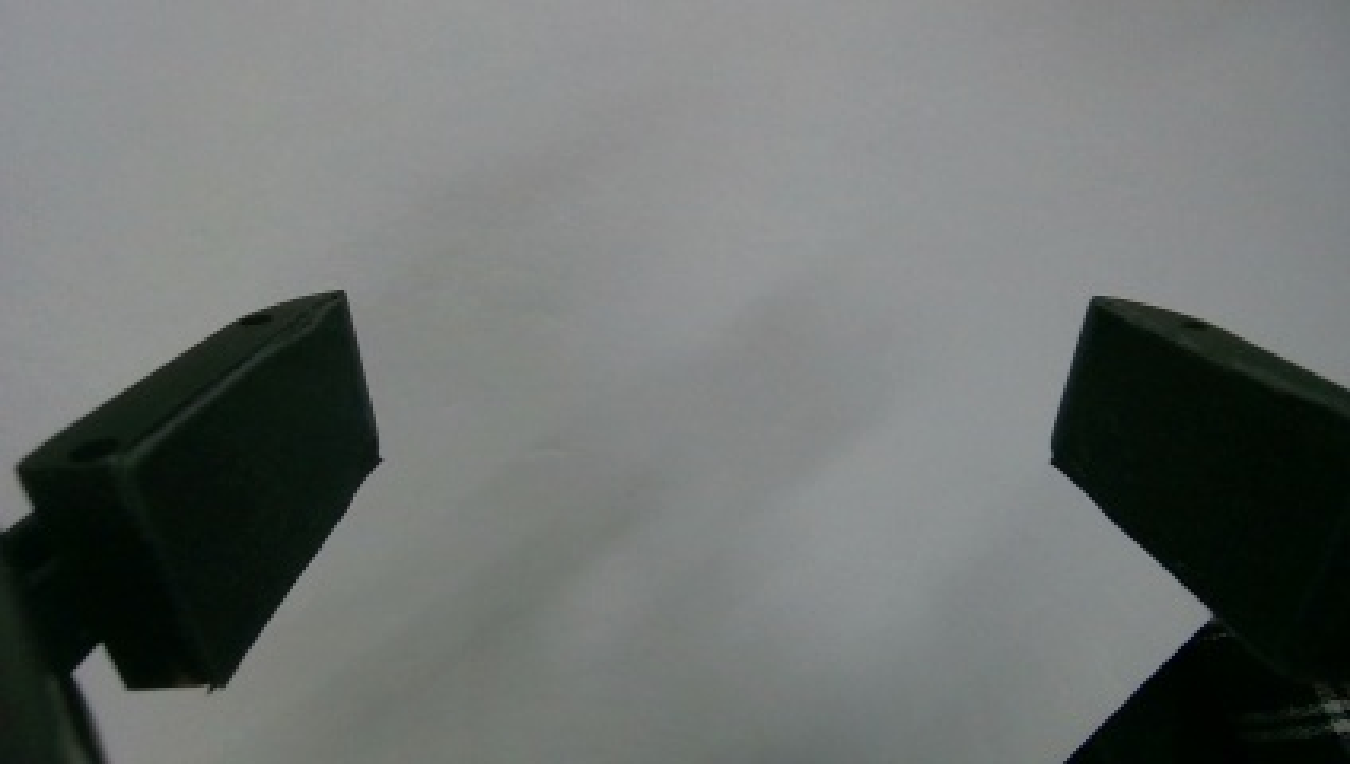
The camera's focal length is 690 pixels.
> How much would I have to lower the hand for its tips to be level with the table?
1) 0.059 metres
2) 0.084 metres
1) 0.059 metres
